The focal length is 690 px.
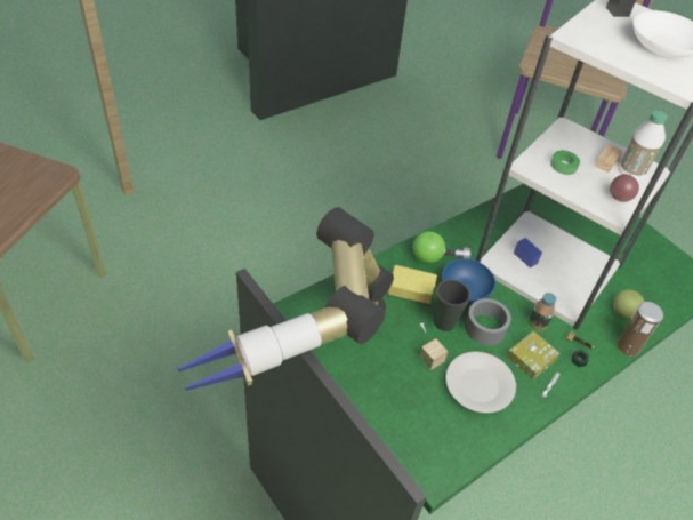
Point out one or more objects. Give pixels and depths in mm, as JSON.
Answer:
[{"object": "cup", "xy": [450, 312], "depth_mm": 1422}, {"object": "bottle", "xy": [542, 312], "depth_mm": 1458}, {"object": "plate", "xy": [481, 382], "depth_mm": 1397}, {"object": "box", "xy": [532, 356], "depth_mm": 1419}]

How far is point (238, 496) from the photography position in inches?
76.74

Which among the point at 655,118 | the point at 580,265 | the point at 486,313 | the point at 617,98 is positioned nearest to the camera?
the point at 655,118

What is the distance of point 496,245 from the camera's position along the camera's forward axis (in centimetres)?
165.3

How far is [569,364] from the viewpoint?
1.45 metres

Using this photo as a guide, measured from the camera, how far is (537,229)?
170.2cm

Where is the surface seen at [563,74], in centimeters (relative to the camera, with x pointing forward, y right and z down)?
(272.5, 87.6, -74.6)

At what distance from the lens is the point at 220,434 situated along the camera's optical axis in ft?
6.80

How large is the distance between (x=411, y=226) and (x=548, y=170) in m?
1.34

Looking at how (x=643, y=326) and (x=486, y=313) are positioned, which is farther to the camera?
(x=486, y=313)

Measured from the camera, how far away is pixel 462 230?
1.70 metres

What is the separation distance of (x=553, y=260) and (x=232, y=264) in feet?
4.19

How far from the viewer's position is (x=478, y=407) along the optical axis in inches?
52.95

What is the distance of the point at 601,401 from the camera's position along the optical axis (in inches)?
87.96

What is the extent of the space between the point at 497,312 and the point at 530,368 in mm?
155

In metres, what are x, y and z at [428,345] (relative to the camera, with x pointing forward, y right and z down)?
(1.410, 0.171, 0.177)

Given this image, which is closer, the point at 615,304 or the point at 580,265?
the point at 615,304

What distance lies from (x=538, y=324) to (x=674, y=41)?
0.63m
